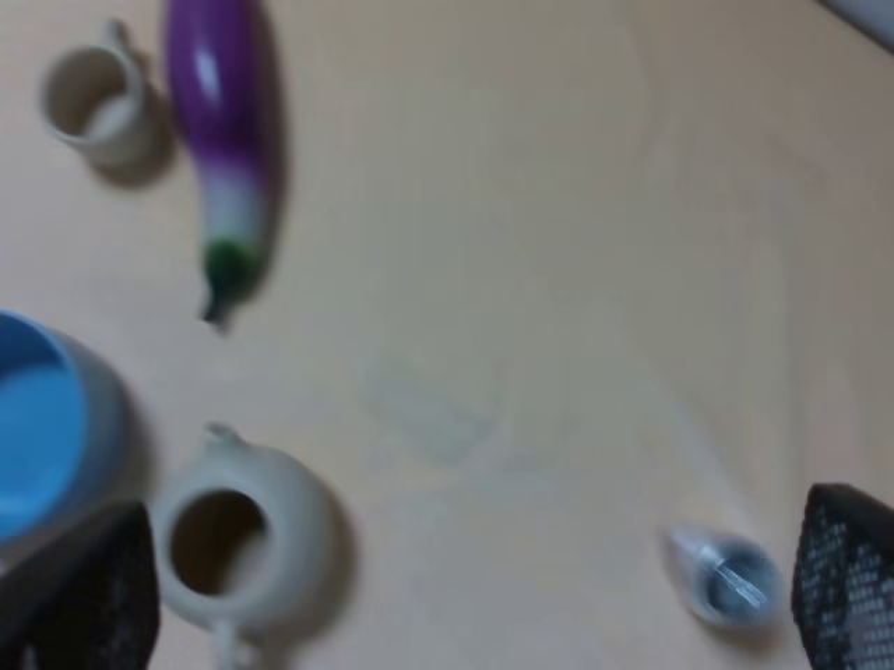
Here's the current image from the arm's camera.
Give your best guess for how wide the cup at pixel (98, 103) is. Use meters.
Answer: Roughly 0.053 m.
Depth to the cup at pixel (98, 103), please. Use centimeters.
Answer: Roughly 46.5 cm.
